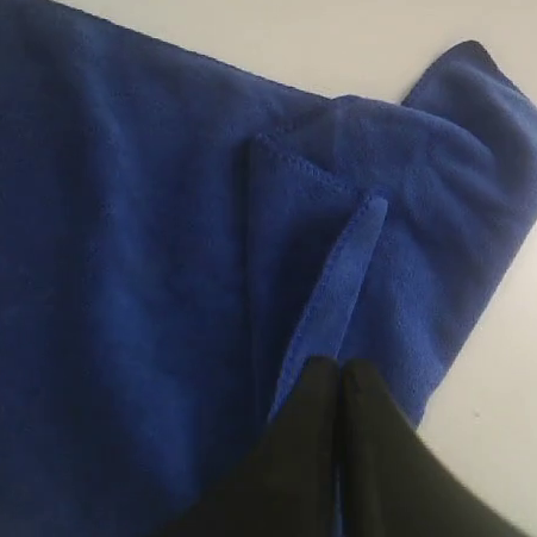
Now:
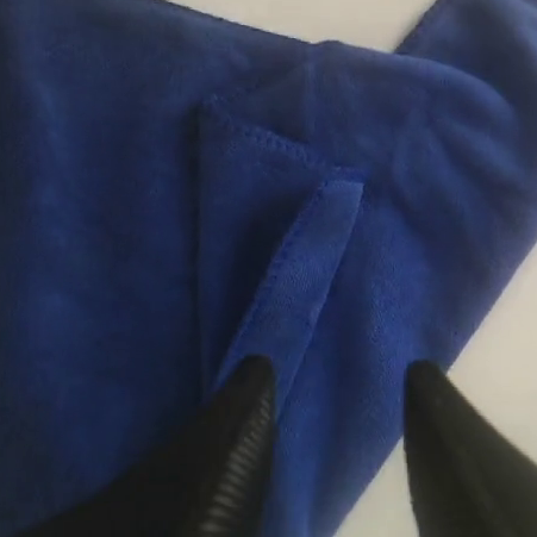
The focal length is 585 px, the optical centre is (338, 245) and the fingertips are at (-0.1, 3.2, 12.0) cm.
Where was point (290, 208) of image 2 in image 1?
[334, 221]
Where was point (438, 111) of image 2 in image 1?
[436, 151]
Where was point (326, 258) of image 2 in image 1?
[361, 265]
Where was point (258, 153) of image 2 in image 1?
[300, 178]
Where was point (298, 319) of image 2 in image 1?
[341, 313]
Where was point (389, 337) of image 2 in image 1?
[411, 328]
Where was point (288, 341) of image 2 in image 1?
[333, 331]
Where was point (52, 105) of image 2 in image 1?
[122, 136]
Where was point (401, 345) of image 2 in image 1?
[420, 335]
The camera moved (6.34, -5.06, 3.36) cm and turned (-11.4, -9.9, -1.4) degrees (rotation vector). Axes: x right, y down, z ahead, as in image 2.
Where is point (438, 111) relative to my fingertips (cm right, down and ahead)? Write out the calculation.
In image 1: (436, 151)
Lens distortion: small
Corrected for the turn = (436, 151) rotated by (11.4, 9.9, 1.4) degrees = (557, 22)
Parallax in x = 557 - 438 = 119 px
Pixels from centre = 557 - 338 = 219 px
Depth = (focal length * move right - pixels from centre * move ahead) / parallax = (585 * 6.34 - 219 * 3.36) / 119 = (3708.9 - 735.84) / 119 = 2973.06 / 119 = 25.0 cm
Right of the camera = (x - centre x) * depth / focal length = (438 - 338) * 25.0 / 585 = 4.3 cm
Down from the camera = (y - centre y) * depth / focal length = (111 - 245) * 25.0 / 585 = -5.7 cm
Offset = (right, down, depth) - fingertips = (4.3, -5.7, 25.0) - (-0.1, 3.2, 12.0) = (4.4, -8.9, 13.0) cm
Between the fingers? no
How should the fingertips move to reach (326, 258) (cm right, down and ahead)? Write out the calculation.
In image 1: (361, 265)
Lens distortion: small
Corrected for the turn = (361, 265) rotated by (11.4, 9.9, 1.4) degrees = (466, 148)
Parallax in x = 466 - 326 = 140 px
Pixels from centre = 466 - 338 = 128 px
Depth = (focal length * move right - pixels from centre * move ahead) / parallax = (585 * 6.34 - 128 * 3.36) / 140 = (3708.9 - 430.08) / 140 = 3278.82 / 140 = 23.4 cm
Right of the camera = (x - centre x) * depth / focal length = (326 - 338) * 23.4 / 585 = -0.5 cm
Down from the camera = (y - centre y) * depth / focal length = (258 - 245) * 23.4 / 585 = 0.5 cm
Offset = (right, down, depth) - fingertips = (-0.5, 0.5, 23.4) - (-0.1, 3.2, 12.0) = (-0.4, -2.7, 11.4) cm
Between the fingers? no
